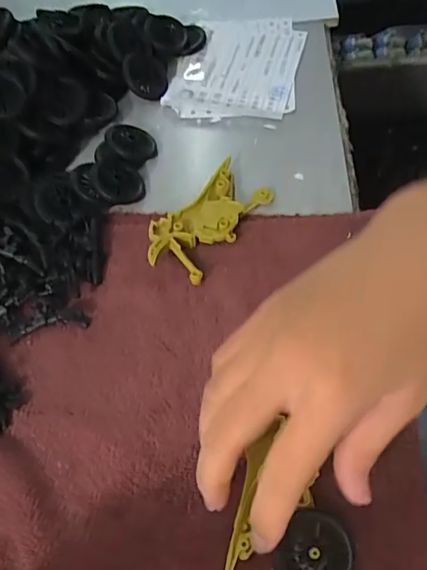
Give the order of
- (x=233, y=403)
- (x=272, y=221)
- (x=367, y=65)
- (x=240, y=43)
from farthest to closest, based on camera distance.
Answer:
(x=367, y=65) > (x=240, y=43) > (x=272, y=221) > (x=233, y=403)

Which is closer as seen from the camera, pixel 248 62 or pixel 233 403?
pixel 233 403

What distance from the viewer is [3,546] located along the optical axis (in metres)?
0.230

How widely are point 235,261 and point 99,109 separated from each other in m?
0.183

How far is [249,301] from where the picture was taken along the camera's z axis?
0.294 m

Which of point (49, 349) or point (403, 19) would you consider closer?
point (49, 349)

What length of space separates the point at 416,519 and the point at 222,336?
142mm

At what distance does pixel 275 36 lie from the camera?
1.468ft

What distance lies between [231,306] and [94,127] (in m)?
0.201

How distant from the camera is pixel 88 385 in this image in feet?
0.903

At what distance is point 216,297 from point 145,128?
179 millimetres

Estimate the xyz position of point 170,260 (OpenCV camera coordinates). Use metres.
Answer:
(-0.029, -0.015, 0.318)

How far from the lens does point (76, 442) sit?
0.838ft

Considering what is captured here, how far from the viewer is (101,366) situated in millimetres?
282

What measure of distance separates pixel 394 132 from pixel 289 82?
1.000ft

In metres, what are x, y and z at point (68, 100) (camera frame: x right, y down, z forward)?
(-0.111, -0.140, 0.384)

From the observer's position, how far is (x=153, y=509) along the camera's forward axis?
23.1cm

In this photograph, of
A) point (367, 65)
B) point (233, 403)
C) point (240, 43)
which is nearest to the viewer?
point (233, 403)

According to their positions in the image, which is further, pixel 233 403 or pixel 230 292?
pixel 230 292

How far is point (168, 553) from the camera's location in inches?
8.63

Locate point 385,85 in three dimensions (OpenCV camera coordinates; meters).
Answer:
(0.229, -0.263, 0.643)

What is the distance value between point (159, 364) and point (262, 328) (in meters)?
0.102

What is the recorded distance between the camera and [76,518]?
23.1 centimetres
